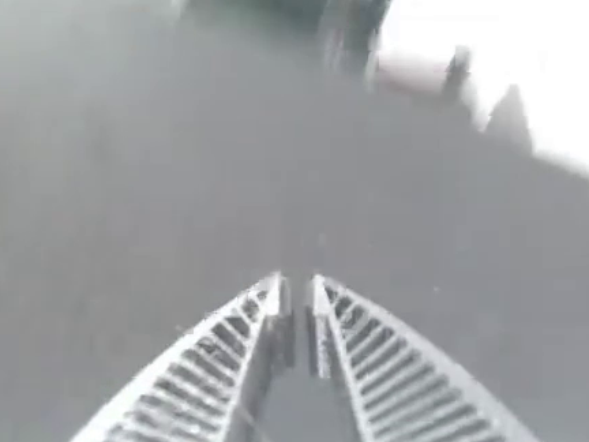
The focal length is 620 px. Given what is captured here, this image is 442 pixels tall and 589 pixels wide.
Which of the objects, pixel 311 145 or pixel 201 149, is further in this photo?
pixel 311 145

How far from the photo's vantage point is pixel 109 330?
284mm

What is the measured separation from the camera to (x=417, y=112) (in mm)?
471

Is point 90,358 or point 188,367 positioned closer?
point 188,367

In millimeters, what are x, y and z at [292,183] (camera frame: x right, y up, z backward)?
(-1, 23, -379)

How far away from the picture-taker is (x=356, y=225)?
1.221 ft

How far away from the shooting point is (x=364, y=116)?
448 millimetres

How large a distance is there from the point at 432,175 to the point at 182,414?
1.159 ft

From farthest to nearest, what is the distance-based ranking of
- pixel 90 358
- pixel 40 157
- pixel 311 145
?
pixel 311 145
pixel 40 157
pixel 90 358

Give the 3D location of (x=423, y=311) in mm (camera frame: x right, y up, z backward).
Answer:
(72, -51, -345)

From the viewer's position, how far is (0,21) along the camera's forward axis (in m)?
0.397

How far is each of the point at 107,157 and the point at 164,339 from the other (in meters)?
0.116

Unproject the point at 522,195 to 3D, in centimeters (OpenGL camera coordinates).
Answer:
(16.7, 1.8, -44.2)

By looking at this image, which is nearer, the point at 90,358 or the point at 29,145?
the point at 90,358

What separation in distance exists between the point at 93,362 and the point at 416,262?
0.187m

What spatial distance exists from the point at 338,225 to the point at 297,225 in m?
0.026

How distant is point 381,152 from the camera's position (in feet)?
1.398

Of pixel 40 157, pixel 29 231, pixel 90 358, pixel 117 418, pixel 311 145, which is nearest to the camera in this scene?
pixel 117 418

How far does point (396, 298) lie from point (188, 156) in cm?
14.6

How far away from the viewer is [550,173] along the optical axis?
47.0cm

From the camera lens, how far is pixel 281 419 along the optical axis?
28.0cm

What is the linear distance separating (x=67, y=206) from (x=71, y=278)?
4.4cm

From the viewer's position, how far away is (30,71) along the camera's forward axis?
37.6 centimetres
